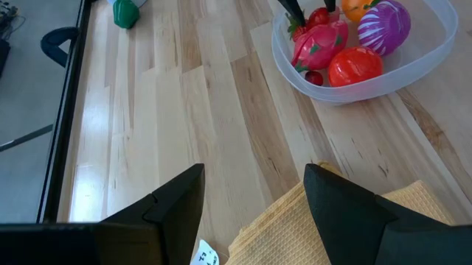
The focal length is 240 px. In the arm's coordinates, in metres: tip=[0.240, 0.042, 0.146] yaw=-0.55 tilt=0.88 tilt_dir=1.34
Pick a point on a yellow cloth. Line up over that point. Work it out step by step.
Yellow cloth: at (279, 240)
Going straight down, the gripper lands at: (298, 214)
Offset right in the image ≈ -0.021 m
Offset up in the image ≈ -0.020 m
Image right, in the arm's axes = (cos(yaw), sin(yaw)) = (cos(-0.55), sin(-0.55)) = (0.853, -0.523)
Image up, in the arm's axes = (-sin(yaw), cos(yaw)) = (0.523, 0.853)
Move = offset right × image right + offset up × image up = -0.021 × (0.853, -0.523) + (-0.020) × (0.523, 0.853) = (-0.028, -0.006) m
New position = tip + move = (0.240, 0.042) + (-0.028, -0.006) = (0.212, 0.036) m
Length of the move = √((-0.028)² + (-0.006)²) = 0.029 m
Already lined up (within 0.02 m)? 0.029 ≥ 0.02, so no
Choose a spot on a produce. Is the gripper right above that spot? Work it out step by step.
Produce: at (320, 43)
Going straight down, the gripper lands at: (298, 214)
Offset right in the image ≈ 0.047 m
Offset up in the image ≈ 0.187 m
Image right, in the arm's axes = (cos(yaw), sin(yaw)) = (cos(-0.55), sin(-0.55)) = (0.853, -0.523)
Image up, in the arm's axes = (-sin(yaw), cos(yaw)) = (0.523, 0.853)
Move = offset right × image right + offset up × image up = 0.047 × (0.853, -0.523) + 0.187 × (0.523, 0.853) = (0.138, 0.135) m
New position = tip + move = (0.240, 0.042) + (0.138, 0.135) = (0.378, 0.177) m
Length of the move = √(0.138² + 0.135²) = 0.193 m
Lined up (within 0.02 m)? 0.193 ≥ 0.02, so no
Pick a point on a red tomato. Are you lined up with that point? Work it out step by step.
Red tomato: at (356, 65)
Going straight down, the gripper lands at: (298, 214)
Offset right in the image ≈ 0.078 m
Offset up in the image ≈ 0.149 m
Image right, in the arm's axes = (cos(yaw), sin(yaw)) = (cos(-0.55), sin(-0.55)) = (0.853, -0.523)
Image up, in the arm's axes = (-sin(yaw), cos(yaw)) = (0.523, 0.853)
Move = offset right × image right + offset up × image up = 0.078 × (0.853, -0.523) + 0.149 × (0.523, 0.853) = (0.144, 0.086) m
New position = tip + move = (0.240, 0.042) + (0.144, 0.086) = (0.384, 0.128) m
Length of the move = √(0.144² + 0.086²) = 0.168 m
Lined up (within 0.02 m)? 0.168 ≥ 0.02, so no
